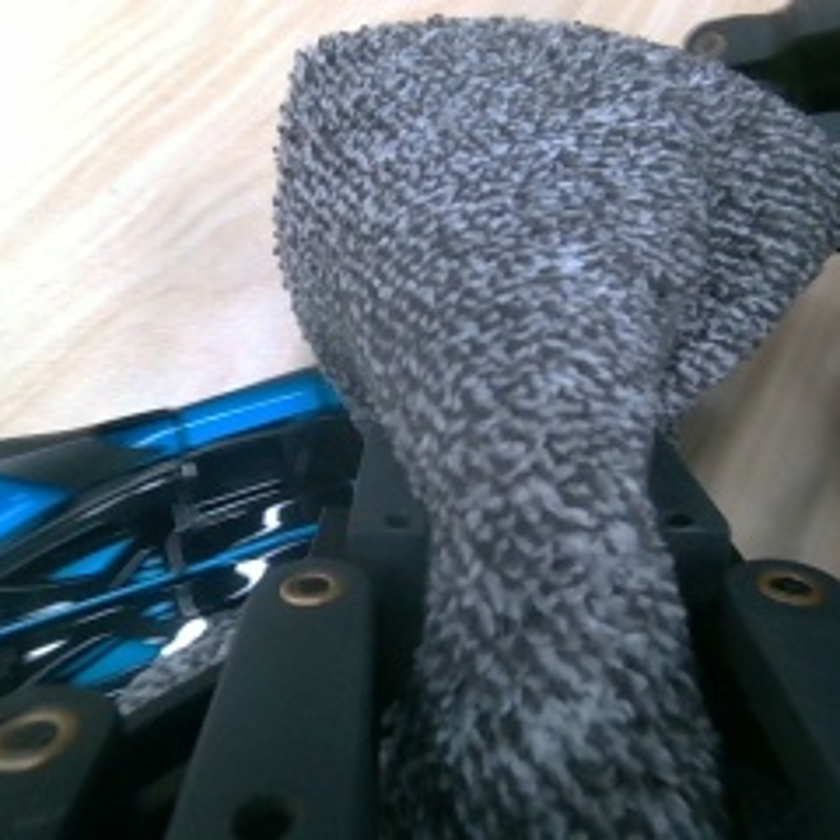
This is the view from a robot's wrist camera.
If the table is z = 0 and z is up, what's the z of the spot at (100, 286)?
around 0.000m
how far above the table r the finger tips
around 0.043m
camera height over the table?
around 0.147m
